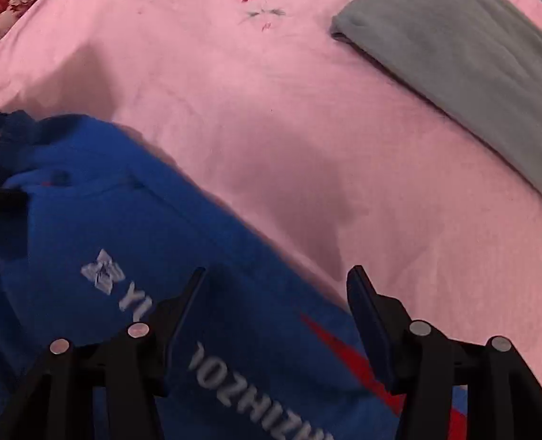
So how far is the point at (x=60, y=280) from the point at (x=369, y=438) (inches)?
7in.
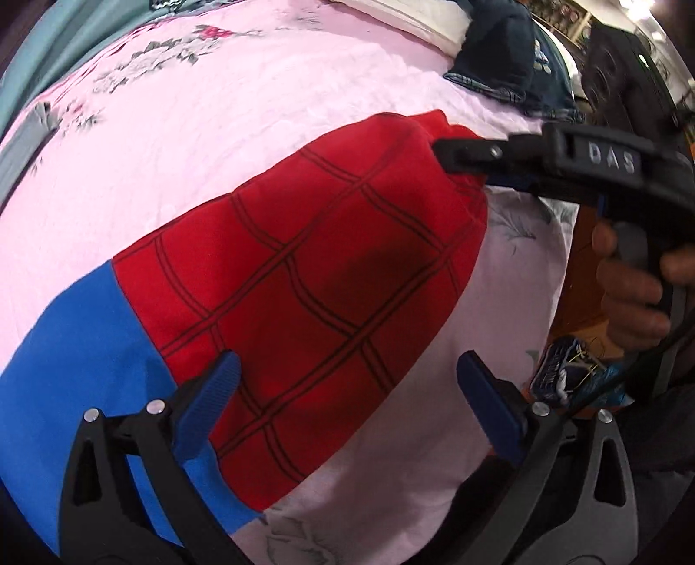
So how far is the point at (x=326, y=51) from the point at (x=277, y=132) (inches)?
8in.
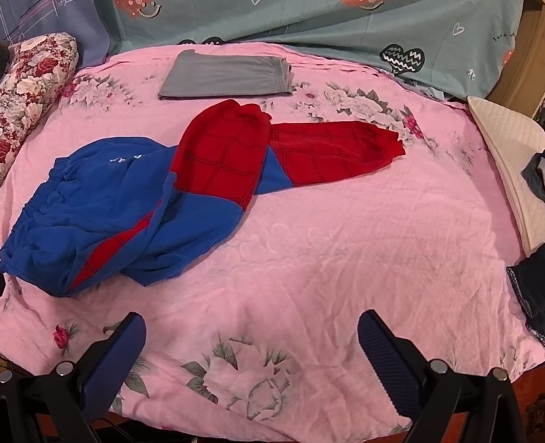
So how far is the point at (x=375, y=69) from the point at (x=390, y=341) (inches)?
29in.
